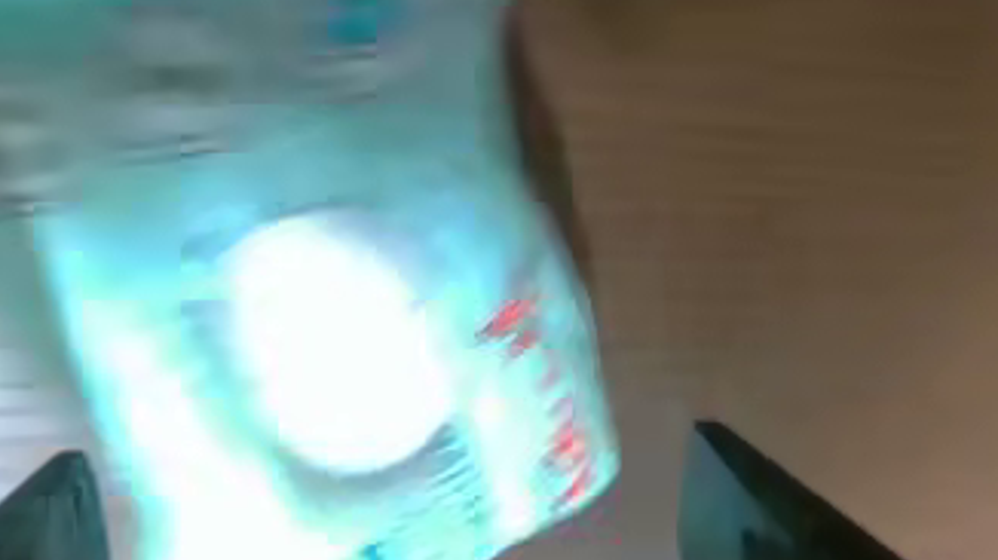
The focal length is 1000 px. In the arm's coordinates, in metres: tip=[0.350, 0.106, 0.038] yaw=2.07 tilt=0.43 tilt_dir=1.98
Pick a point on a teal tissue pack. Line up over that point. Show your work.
Teal tissue pack: at (127, 38)
Going straight down, the gripper lands at: (219, 273)
Offset right in the image ≈ -0.013 m
Offset up in the image ≈ 0.043 m
Image right, in the arm's axes = (cos(yaw), sin(yaw)) = (cos(2.07), sin(2.07)) = (-0.479, 0.878)
Image up, in the arm's axes = (-sin(yaw), cos(yaw)) = (-0.878, -0.479)
Move = offset right * image right + offset up * image up = -0.013 * (-0.479, 0.878) + 0.043 * (-0.878, -0.479) = (-0.032, -0.032) m
Goal = tip + move = (0.350, 0.106) + (-0.032, -0.032) = (0.318, 0.074) m
Length of the move = sqrt((-0.032)^2 + (-0.032)^2) = 0.045 m
Lined up before the move (within 0.02 m)? 0.045 >= 0.02, so no
